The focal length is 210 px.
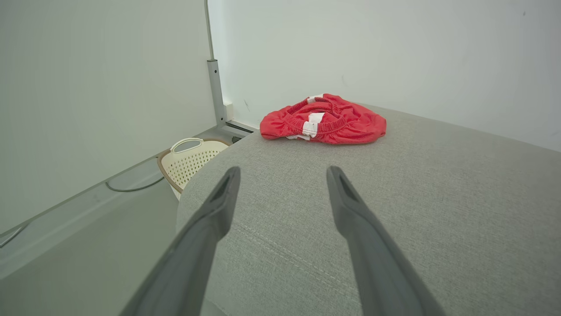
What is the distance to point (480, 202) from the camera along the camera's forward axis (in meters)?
0.26

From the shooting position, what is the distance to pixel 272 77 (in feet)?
2.87

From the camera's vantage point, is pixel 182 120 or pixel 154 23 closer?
pixel 154 23

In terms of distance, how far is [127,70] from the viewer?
0.65m

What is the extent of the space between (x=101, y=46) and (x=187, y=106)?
0.34 meters

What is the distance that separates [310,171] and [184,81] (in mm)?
745

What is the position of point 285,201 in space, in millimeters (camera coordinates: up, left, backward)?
(-43, -8, -279)

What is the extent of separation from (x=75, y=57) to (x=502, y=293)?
911 mm

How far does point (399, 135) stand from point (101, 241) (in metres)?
0.83

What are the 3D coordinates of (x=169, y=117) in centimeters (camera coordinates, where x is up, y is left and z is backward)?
(19.3, 42.4, -81.7)

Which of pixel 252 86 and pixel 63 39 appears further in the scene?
pixel 252 86

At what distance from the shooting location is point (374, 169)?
311mm

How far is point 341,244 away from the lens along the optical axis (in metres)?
0.23

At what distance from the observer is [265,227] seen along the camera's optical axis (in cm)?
25.8

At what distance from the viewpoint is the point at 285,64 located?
81.8 centimetres

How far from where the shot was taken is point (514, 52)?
48.0cm

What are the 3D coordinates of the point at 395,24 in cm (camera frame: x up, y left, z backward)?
(40.7, -32.7, -58.9)

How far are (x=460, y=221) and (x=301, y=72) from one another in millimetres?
709

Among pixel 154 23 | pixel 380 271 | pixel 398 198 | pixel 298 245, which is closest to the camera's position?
pixel 380 271

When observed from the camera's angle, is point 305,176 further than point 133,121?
No

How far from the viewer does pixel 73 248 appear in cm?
59.0

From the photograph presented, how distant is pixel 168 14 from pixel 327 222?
33.46 inches

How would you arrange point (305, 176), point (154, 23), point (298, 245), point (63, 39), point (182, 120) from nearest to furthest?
point (298, 245), point (305, 176), point (63, 39), point (154, 23), point (182, 120)
